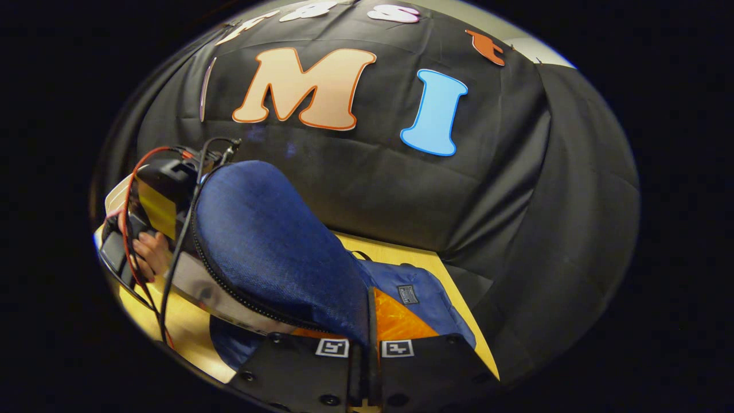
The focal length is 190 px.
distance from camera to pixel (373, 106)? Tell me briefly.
Approximately 0.423 metres.
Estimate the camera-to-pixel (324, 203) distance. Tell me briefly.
0.538 metres.
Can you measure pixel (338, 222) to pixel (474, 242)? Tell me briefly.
That's roughly 0.542 metres.
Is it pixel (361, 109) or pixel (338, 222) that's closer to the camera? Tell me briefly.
I'd say pixel (361, 109).
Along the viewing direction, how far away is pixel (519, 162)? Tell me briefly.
Somewhere near 0.523 metres.
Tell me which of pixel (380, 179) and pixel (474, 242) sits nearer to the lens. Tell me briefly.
The nearer one is pixel (380, 179).
